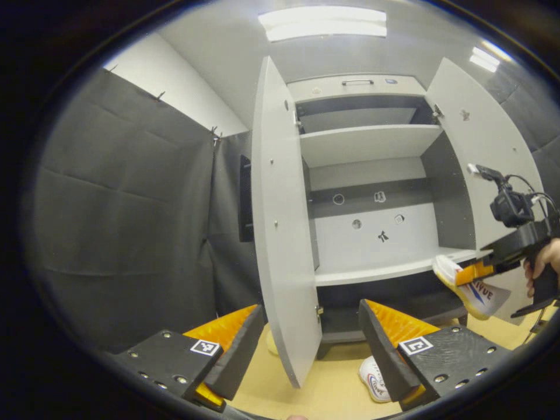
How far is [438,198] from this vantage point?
0.50 metres

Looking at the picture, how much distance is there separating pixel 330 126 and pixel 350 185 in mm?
345

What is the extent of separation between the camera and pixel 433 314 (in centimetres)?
31.3

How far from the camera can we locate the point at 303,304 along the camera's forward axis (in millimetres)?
313

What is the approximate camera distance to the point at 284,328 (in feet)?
0.69

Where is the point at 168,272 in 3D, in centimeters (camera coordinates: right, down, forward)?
(-59.1, 35.6, 79.8)

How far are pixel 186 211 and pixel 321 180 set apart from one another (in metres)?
0.78

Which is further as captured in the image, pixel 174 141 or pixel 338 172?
pixel 174 141

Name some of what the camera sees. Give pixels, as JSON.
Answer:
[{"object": "wooden floor", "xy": [328, 391]}]

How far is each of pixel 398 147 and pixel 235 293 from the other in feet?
3.44

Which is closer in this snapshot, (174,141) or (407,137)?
(407,137)

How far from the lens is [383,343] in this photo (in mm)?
68

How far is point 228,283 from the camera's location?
0.88 meters

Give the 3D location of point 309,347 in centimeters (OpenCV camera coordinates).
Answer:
(4.8, 32.8, 28.6)

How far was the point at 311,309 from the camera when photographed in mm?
355

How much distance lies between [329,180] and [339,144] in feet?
0.62

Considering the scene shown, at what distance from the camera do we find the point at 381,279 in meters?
0.37

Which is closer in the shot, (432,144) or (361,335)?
(361,335)
